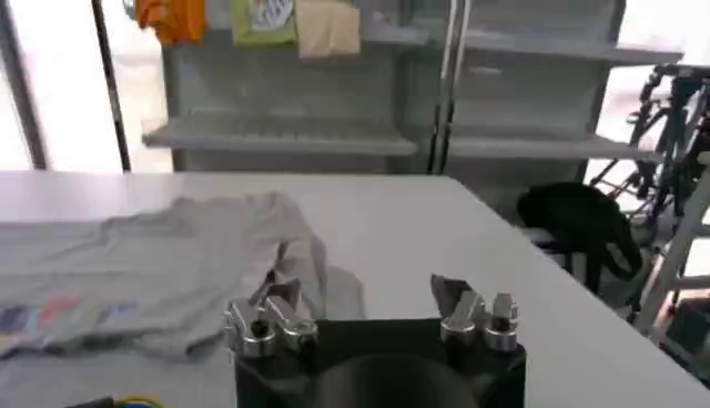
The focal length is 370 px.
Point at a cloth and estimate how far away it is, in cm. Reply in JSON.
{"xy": [262, 17], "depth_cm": 106.5}
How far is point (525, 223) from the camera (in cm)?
158.6
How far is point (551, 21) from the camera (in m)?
1.557
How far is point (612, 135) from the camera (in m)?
1.789
